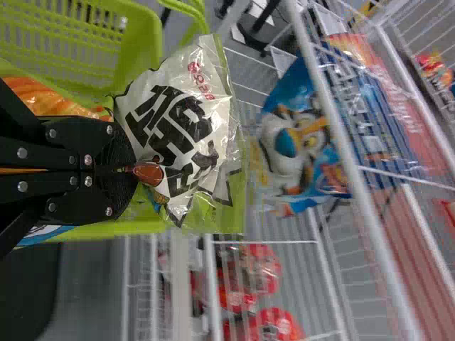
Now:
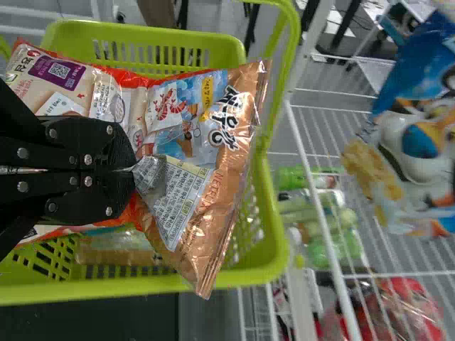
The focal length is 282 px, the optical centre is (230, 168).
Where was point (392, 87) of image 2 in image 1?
[277, 94]
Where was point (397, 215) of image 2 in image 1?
[263, 197]
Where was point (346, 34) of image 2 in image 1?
[267, 21]
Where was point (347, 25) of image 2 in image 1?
[269, 12]
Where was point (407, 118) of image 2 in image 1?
[282, 123]
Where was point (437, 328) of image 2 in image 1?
[275, 281]
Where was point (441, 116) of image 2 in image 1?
[303, 126]
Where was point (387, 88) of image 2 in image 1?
[274, 93]
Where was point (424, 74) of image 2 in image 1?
[299, 91]
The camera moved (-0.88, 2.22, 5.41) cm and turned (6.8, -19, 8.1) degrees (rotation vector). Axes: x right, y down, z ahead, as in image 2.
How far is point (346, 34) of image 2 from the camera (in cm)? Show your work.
Match in image 1: (267, 21)
Lens distortion: small
With the camera's turn undone = (267, 21) rotated by (-6.8, 19, -8.1) degrees = (344, 40)
Disparity in y = 40 - 34 = 6 px, too small to triangulate
Depth by eye ≈ 229.2 cm
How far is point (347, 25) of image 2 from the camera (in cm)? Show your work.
Match in image 1: (269, 12)
Lens distortion: small
With the camera's turn undone = (269, 12) rotated by (-6.8, 19, -8.1) degrees = (345, 31)
Disparity in y = 31 - 25 = 6 px, too small to triangulate
Depth by eye ≈ 198.6 cm
